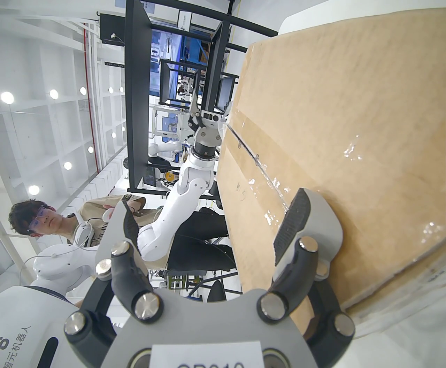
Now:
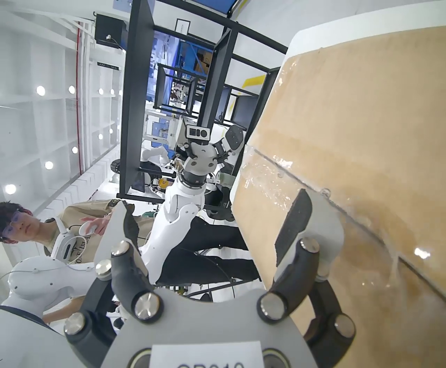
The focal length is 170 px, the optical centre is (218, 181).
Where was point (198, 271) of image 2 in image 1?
[208, 259]
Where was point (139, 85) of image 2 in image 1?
[140, 80]
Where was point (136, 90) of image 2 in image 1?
[138, 87]
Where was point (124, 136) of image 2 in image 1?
[129, 131]
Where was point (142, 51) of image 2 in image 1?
[141, 45]
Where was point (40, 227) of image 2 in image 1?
[63, 221]
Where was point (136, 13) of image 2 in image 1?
[130, 13]
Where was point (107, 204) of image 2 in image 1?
[120, 197]
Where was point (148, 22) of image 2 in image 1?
[144, 19]
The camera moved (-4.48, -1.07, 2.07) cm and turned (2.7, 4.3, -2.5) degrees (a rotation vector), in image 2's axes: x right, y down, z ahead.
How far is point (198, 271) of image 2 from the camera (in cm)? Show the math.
In image 1: (208, 259)
Lens distortion: small
Corrected for the turn = (208, 259) rotated by (-2.7, -4.3, 2.5) degrees = (191, 269)
Disparity in x = 191 − 198 = -7 px, too small to triangulate
Depth by eye ≈ 88.8 cm
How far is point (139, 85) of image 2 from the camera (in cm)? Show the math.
In image 1: (140, 80)
Lens distortion: small
Corrected for the turn = (140, 80) rotated by (-2.7, -4.3, 2.5) degrees = (131, 84)
Disparity in x = 131 − 139 = -8 px, too small to triangulate
Depth by eye ≈ 69.6 cm
